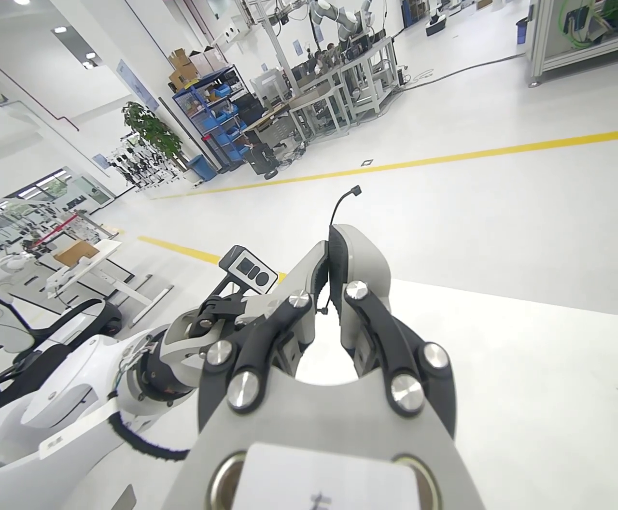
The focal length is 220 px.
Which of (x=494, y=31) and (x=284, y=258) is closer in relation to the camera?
(x=284, y=258)

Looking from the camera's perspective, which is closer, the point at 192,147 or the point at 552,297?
the point at 552,297

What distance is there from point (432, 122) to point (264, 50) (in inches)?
146.25

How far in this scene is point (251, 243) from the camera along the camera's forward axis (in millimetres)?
2272

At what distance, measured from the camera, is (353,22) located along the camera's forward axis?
9.328 ft

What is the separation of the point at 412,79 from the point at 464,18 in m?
2.410

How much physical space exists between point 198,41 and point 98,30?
181.1 centimetres

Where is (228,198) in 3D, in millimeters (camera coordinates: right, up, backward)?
(-1695, 676, -3647)

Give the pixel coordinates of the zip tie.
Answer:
(337, 209)

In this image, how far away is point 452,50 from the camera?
153.94 inches

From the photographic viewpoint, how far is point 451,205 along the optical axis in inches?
58.87

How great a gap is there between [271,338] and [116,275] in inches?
152.22

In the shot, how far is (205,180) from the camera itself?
5.101 meters

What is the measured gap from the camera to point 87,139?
5111 millimetres

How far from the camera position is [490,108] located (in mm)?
2167

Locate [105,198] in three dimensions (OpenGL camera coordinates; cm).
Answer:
(-592.4, 107.2, -573.4)

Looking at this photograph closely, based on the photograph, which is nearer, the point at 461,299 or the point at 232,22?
the point at 461,299

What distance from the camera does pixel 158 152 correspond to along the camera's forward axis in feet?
16.928
